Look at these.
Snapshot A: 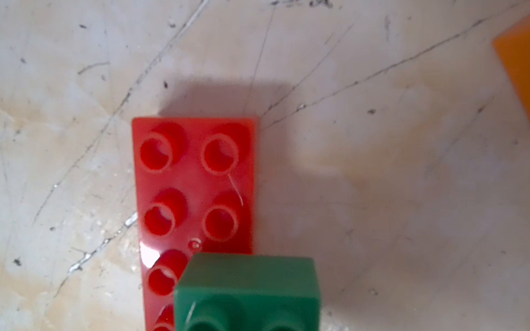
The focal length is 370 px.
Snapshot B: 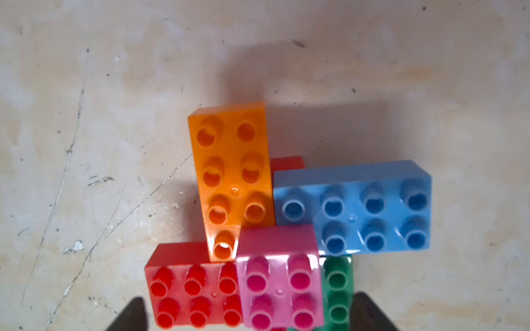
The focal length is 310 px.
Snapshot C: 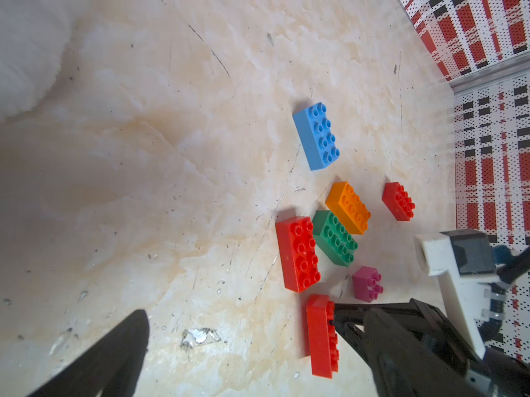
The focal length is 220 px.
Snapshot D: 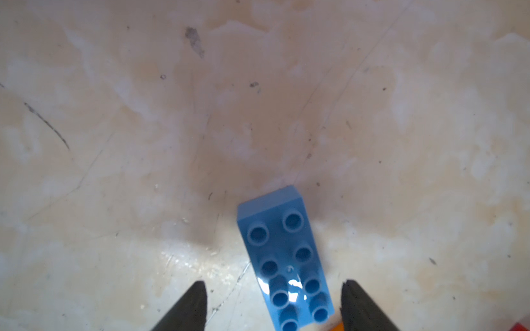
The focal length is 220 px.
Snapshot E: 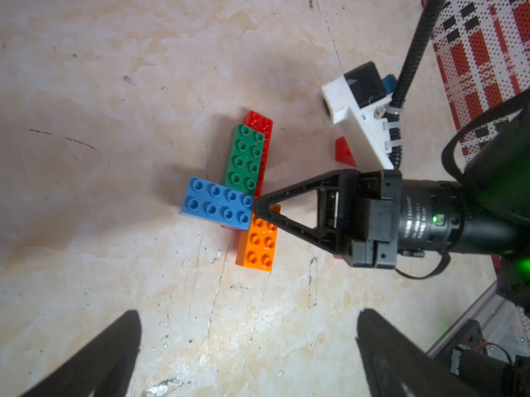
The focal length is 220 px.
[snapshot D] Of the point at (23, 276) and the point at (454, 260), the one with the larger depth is the point at (454, 260).
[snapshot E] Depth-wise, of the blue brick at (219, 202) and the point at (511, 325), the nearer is the blue brick at (219, 202).
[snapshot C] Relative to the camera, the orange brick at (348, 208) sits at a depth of 27 cm.
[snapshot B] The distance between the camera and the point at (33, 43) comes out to 15 cm.
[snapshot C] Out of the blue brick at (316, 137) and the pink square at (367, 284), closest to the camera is the blue brick.
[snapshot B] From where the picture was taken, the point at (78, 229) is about 18 cm away.
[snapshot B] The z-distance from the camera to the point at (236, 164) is 13 cm.
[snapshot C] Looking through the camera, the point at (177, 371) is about 16 cm away.
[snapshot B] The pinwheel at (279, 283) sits 12 cm from the camera.
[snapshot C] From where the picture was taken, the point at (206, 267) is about 18 cm away.
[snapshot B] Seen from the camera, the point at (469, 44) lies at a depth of 15 cm.
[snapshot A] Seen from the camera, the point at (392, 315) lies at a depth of 12 cm.
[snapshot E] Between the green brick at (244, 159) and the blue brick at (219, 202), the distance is 5 cm.
